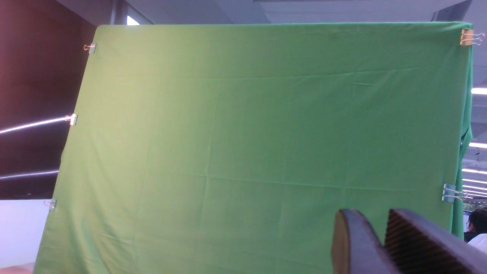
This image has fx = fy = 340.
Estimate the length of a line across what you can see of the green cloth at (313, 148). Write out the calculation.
Actual size ≈ 104.8 cm
Opposite edges: (64, 148), (467, 148)
Size in the image = 467 - 64 = 403 px
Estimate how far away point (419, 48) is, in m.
0.694
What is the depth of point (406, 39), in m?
0.708
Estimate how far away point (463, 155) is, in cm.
64.6
